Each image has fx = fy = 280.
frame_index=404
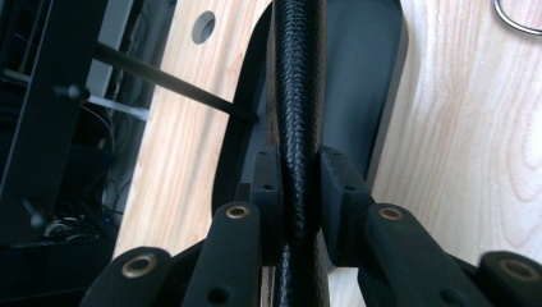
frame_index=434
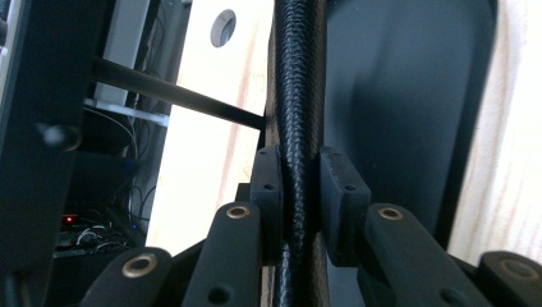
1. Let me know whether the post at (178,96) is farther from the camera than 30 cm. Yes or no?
no
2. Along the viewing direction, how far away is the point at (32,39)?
about 11.5 cm
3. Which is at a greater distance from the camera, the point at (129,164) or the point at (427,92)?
the point at (129,164)
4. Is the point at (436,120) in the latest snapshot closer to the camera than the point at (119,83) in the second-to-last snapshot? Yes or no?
yes
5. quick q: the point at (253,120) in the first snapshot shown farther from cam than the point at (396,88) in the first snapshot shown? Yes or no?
yes
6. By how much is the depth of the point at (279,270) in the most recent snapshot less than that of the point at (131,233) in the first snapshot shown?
33.8 cm
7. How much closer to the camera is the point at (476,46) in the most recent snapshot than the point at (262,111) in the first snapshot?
12.8 cm
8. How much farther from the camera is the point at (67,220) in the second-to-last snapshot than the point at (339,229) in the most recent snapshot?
148.1 cm
